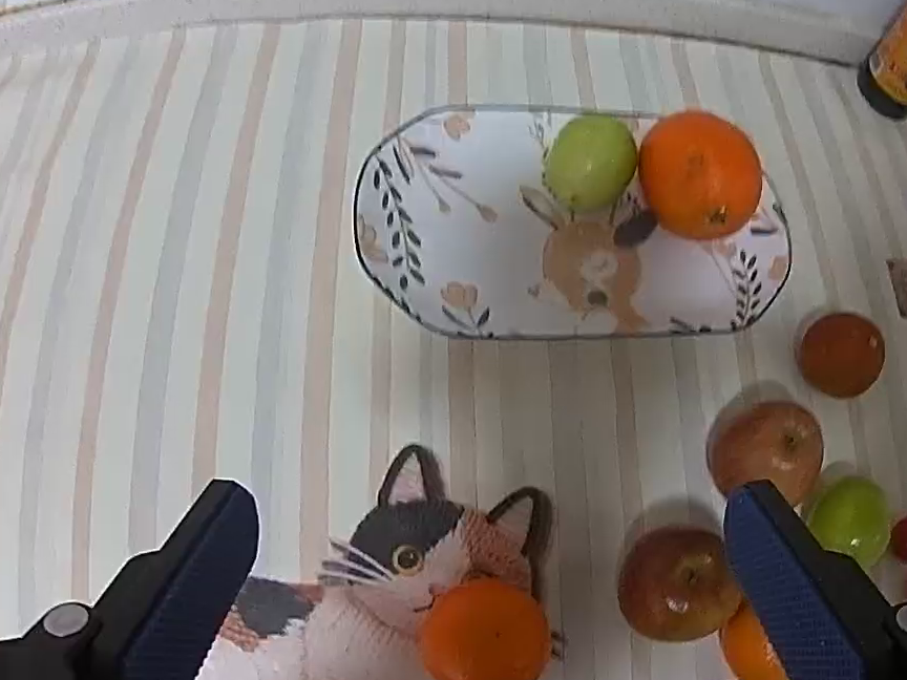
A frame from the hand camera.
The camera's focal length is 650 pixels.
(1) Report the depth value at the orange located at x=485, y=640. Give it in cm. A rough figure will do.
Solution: 27 centimetres.
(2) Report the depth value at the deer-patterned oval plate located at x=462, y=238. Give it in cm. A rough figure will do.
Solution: 39 centimetres.
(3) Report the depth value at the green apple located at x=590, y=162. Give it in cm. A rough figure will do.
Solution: 36 centimetres.
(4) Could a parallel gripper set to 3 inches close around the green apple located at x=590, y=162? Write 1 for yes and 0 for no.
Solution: 1
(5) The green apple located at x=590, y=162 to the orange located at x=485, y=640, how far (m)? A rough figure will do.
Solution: 0.26 metres.
